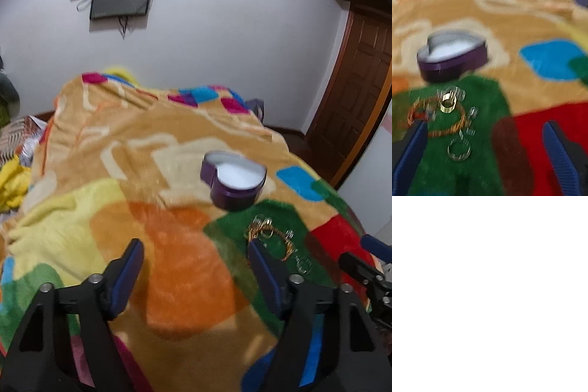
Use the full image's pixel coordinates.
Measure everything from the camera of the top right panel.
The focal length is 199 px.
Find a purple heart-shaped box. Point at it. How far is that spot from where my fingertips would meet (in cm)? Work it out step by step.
Where the fingertips would meet: at (484, 128), depth ~ 12.9 cm
Purple heart-shaped box: at (454, 57), depth ~ 26.0 cm
Forward = object depth - fingertip depth = 26.0 - 12.9 = 13.1 cm
Right of the fingertips ~ -3.8 cm
Down from the fingertips ~ -5.8 cm
Distance = sqrt(forward**2 + right**2 + down**2) = sqrt(13.1**2 + (-3.8)**2 + (-5.8)**2) = 14.8 cm
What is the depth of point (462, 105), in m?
0.230
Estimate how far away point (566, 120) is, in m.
0.187
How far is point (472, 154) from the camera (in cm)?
17.8
